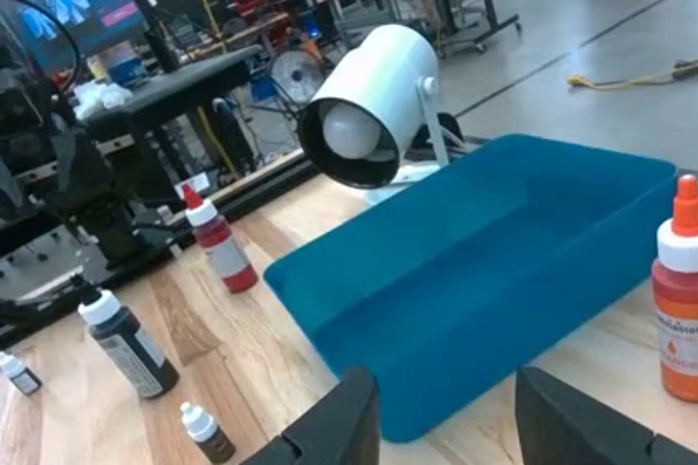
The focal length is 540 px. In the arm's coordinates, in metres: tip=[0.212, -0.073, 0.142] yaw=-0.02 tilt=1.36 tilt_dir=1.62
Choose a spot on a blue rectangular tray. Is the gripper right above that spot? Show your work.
Blue rectangular tray: pixel (478, 277)
Where the gripper would land: below the image
Error right in the image ≈ 0.008 m
Error up in the image ≈ 0.290 m
Image right, in the arm's axes = (cos(yaw), sin(yaw)) = (cos(-0.02), sin(-0.02)) = (1.000, -0.020)
Image up, in the arm's axes = (-sin(yaw), cos(yaw)) = (0.020, 1.000)
Move = error right × image right + error up × image up = 0.008 × (1.000, -0.020) + 0.290 × (0.020, 1.000) = (0.014, 0.290) m
Goal = tip + move = (0.212, -0.073) + (0.014, 0.290) = (0.226, 0.217) m
Length of the move = √(0.014² + 0.290²) = 0.290 m
Lined up (within 0.02 m)? 0.290 ≥ 0.02, so no
